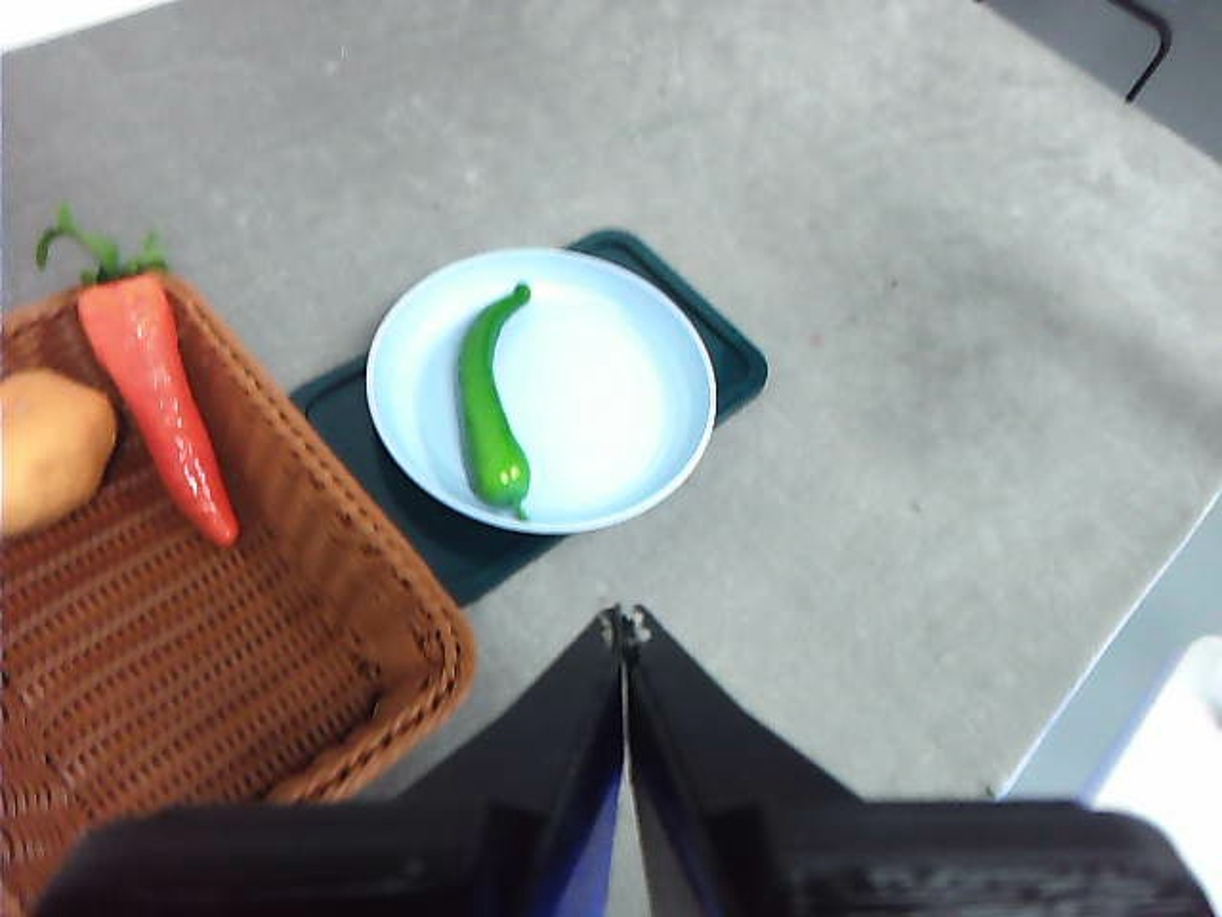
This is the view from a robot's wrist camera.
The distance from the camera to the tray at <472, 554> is 46.5 centimeters.
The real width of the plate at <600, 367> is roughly 20.4 centimeters.
